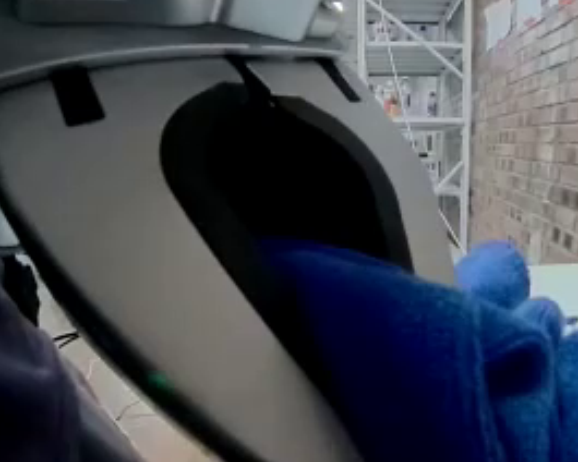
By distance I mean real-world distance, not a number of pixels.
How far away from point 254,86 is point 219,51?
0.013 m

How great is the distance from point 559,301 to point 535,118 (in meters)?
1.031

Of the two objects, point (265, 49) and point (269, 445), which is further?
point (265, 49)

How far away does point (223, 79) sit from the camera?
88mm

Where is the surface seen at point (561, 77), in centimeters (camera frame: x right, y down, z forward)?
(72.1, -49.9, 71.1)

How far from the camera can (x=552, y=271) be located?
0.753 feet

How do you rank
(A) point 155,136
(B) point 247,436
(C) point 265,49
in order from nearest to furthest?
(B) point 247,436 < (A) point 155,136 < (C) point 265,49

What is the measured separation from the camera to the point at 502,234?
121.8cm

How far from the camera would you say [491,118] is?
132.4 centimetres

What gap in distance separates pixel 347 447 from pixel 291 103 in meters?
0.088

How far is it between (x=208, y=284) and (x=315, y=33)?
91mm

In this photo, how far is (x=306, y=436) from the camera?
50mm

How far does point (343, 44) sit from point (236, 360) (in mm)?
112

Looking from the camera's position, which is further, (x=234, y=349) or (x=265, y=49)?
(x=265, y=49)

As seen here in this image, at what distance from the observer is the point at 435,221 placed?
9.8cm

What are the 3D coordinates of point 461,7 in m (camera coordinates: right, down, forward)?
(0.881, -1.405, 1.671)

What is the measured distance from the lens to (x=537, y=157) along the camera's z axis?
88.5cm

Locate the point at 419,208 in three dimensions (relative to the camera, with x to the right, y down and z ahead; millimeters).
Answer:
(40, -8, 98)

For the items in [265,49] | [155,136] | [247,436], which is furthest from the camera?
[265,49]

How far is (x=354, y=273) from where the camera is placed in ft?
0.195

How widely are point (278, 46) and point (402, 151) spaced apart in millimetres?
51

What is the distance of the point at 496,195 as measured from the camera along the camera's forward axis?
129.5 centimetres
